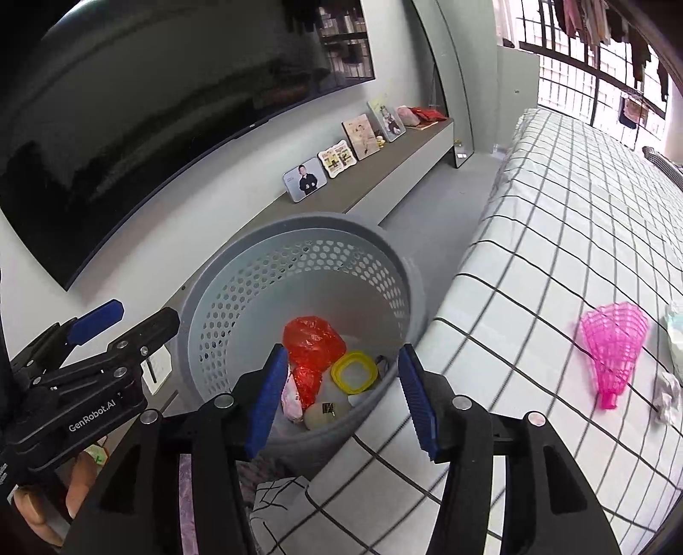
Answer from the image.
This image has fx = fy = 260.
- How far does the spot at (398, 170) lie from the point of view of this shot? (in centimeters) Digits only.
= 102.2
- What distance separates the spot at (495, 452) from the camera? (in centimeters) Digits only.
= 6.1
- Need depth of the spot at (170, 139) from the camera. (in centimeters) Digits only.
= 49.4
